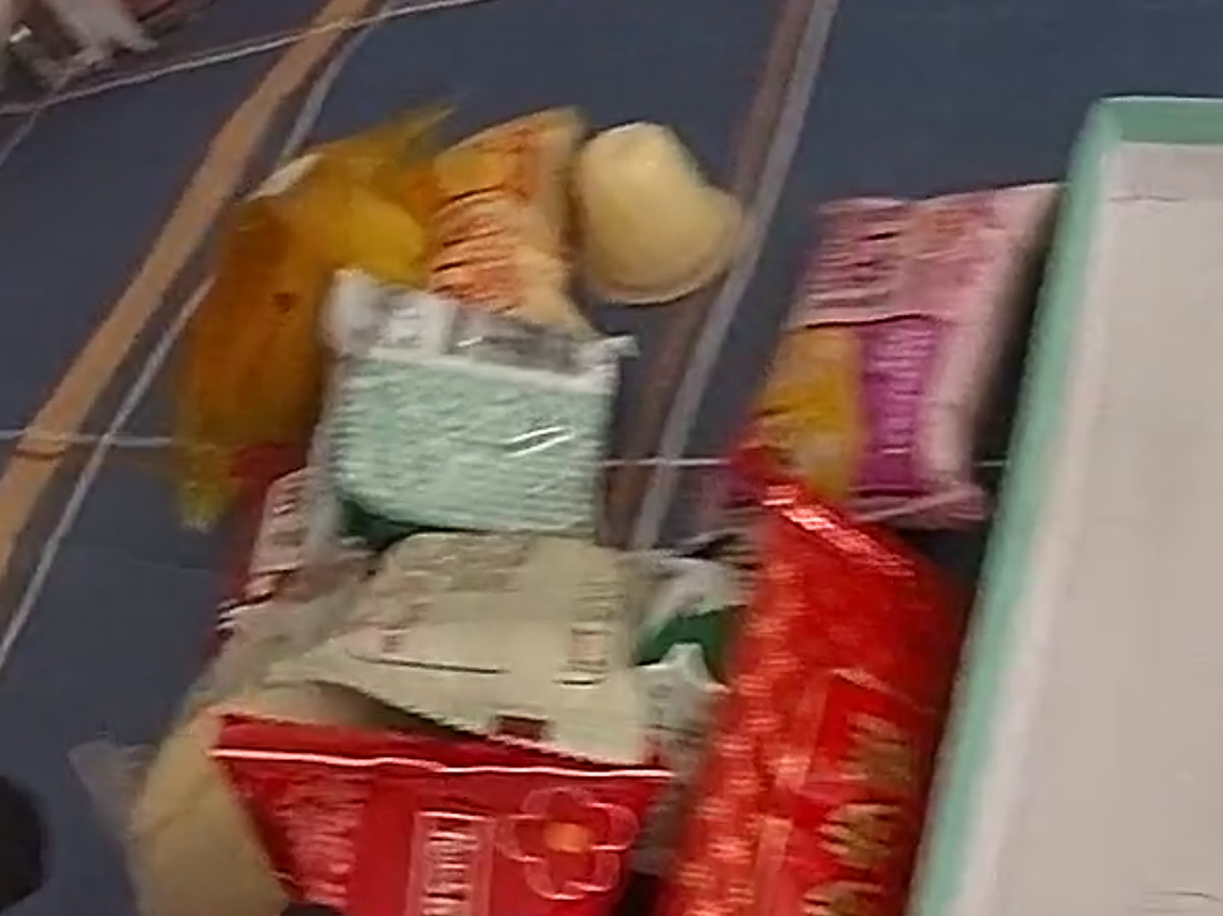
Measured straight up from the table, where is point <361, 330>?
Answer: ~51 mm
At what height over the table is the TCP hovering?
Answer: ~95 mm
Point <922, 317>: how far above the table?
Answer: ~34 mm
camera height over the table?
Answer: ~219 mm
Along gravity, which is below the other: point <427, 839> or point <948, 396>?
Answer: point <948, 396>
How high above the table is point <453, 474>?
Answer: ~29 mm
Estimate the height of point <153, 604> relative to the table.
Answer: ~0 mm
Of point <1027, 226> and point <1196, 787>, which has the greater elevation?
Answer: point <1027, 226>
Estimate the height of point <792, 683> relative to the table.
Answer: ~33 mm
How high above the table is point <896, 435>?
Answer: ~31 mm
